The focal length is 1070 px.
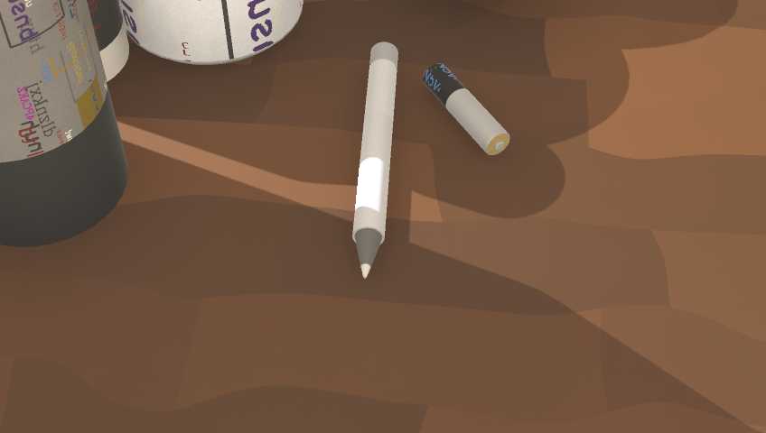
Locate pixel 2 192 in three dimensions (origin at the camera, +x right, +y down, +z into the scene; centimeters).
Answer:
(-12.0, -0.8, 33.7)

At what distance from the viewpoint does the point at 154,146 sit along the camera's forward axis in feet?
1.27

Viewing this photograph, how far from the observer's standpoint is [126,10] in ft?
1.35

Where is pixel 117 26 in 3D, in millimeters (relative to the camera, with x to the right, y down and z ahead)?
(-101, -72, 406)

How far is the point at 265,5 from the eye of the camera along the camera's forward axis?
0.40 metres

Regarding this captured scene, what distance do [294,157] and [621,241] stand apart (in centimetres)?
11.9

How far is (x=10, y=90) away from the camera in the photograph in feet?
1.01

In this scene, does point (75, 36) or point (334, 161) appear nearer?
point (75, 36)

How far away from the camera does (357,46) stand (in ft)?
1.40

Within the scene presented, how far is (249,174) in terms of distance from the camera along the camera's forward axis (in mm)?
379

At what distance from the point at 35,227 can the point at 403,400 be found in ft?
0.44

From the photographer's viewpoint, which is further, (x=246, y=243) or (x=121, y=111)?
(x=121, y=111)

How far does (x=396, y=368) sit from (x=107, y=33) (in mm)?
174

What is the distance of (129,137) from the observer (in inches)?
15.41

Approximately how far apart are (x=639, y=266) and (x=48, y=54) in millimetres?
196

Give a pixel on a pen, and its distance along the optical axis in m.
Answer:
[375, 154], 0.371 m

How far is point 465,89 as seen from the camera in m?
0.39

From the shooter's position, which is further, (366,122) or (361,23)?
(361,23)
